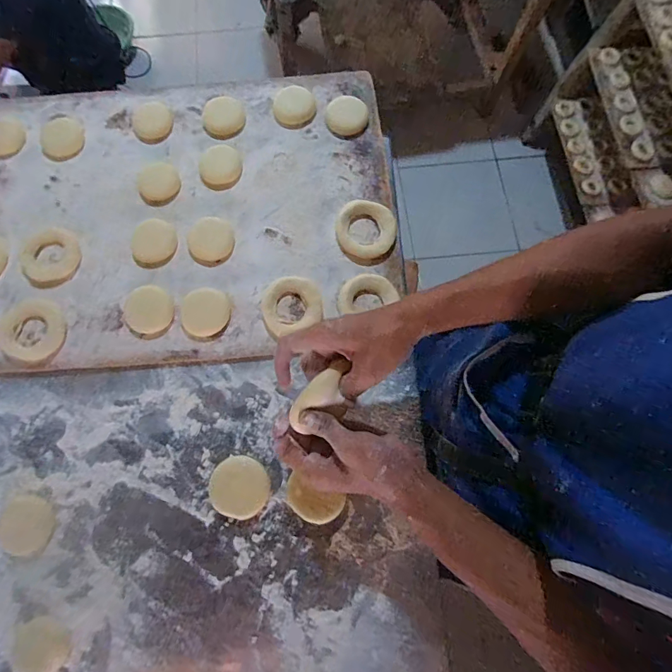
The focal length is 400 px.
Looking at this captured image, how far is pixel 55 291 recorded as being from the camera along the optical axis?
1.637 feet

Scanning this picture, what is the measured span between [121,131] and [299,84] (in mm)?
272

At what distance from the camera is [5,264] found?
0.500 meters

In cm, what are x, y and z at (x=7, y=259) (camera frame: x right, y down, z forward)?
(-44.0, -10.3, 49.9)

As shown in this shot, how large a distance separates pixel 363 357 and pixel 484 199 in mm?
1430

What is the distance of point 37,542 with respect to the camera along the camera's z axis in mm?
444

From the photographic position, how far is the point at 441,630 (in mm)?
454

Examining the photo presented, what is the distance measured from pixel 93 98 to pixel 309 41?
1413 mm

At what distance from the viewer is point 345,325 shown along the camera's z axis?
0.370 metres

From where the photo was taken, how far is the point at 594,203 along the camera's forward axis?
1313mm

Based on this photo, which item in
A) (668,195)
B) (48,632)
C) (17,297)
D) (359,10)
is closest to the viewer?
(48,632)

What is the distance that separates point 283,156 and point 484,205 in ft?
4.074

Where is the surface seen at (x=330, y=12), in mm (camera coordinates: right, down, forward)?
(-26, -1343, 1575)

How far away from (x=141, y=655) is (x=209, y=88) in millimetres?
719

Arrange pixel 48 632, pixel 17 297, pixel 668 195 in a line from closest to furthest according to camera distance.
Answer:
pixel 48 632 < pixel 17 297 < pixel 668 195

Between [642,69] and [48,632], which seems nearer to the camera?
[48,632]

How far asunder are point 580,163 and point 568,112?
0.642 feet

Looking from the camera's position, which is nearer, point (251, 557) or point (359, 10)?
point (251, 557)

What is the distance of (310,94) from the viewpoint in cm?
56.7

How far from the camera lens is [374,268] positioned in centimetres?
52.4

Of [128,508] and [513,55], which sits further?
[513,55]

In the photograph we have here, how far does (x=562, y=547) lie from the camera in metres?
0.327

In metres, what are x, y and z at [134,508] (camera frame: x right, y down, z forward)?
(-0.232, 0.194, 0.459)
